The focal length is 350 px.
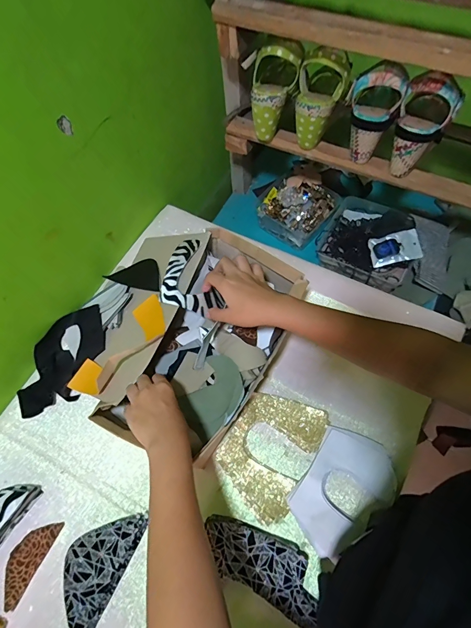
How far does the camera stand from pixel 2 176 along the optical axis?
1.488 feet

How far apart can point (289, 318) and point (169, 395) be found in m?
0.183

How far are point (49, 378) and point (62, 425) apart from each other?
3.24 inches

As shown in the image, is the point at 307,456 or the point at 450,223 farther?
the point at 450,223

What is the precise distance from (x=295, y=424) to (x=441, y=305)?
0.488 m

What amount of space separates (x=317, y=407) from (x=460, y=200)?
16.86 inches

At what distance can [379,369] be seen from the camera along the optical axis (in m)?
0.410

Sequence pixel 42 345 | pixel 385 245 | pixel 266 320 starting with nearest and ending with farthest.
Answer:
pixel 266 320
pixel 42 345
pixel 385 245

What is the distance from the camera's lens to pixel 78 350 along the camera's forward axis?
0.603 m

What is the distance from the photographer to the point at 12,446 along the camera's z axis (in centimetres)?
55.3

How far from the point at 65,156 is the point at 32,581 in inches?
23.16

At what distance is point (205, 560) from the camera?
1.030ft

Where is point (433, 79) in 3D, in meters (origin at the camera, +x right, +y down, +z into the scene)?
(0.290, -0.343, 0.509)

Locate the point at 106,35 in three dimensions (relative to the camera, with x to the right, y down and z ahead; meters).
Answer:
(-0.179, -0.386, 0.483)

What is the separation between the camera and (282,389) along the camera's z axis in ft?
1.895

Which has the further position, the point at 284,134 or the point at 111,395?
the point at 284,134

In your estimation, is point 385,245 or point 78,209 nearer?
point 78,209

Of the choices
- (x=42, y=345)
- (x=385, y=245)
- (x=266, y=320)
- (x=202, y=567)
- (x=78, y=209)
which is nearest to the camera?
(x=202, y=567)

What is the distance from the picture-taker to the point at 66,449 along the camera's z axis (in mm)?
550

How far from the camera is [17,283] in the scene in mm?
517

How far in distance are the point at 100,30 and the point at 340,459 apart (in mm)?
686

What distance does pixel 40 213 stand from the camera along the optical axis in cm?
50.7

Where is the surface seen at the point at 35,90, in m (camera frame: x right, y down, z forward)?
(-0.248, -0.277, 0.431)
